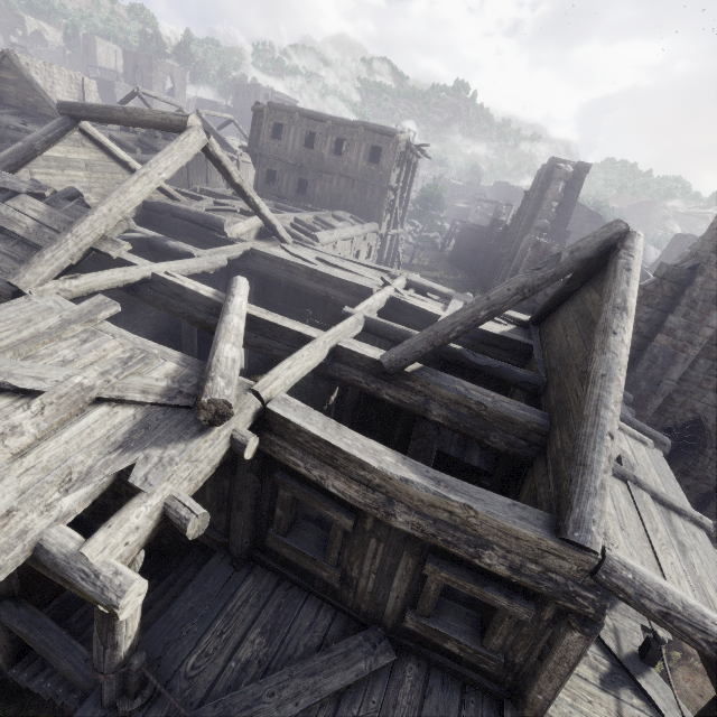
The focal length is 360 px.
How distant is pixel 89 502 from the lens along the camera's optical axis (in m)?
3.71

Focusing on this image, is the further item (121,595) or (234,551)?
(234,551)

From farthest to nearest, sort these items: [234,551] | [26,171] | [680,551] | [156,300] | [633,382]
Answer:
1. [633,382]
2. [26,171]
3. [156,300]
4. [234,551]
5. [680,551]

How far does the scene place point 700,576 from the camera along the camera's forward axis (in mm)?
4602

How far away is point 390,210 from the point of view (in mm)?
24703

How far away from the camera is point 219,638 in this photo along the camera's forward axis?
5133 millimetres

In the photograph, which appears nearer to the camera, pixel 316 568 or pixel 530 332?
pixel 316 568

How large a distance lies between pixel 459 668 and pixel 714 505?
46.4 ft

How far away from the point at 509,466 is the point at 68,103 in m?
14.8

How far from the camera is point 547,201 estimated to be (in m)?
18.1

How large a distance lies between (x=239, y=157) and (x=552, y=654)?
43.0 meters

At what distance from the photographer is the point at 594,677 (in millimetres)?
5773

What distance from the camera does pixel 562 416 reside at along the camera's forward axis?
5.71 metres

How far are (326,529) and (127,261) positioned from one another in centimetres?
739

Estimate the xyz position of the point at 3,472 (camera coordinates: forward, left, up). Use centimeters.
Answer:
(366, 362, -116)

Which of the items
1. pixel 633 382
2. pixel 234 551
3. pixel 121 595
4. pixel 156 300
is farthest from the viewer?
pixel 633 382

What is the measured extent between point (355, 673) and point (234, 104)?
79445 millimetres

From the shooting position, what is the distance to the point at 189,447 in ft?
13.8

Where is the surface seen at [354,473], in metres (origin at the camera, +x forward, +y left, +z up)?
(4.71, 0.05, -1.51)

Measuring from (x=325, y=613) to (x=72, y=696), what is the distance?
329 cm

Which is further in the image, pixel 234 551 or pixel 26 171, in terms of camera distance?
pixel 26 171

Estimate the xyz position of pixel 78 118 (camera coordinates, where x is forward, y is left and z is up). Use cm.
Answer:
(986, 769, 661)

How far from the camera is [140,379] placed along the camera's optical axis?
4.87 m
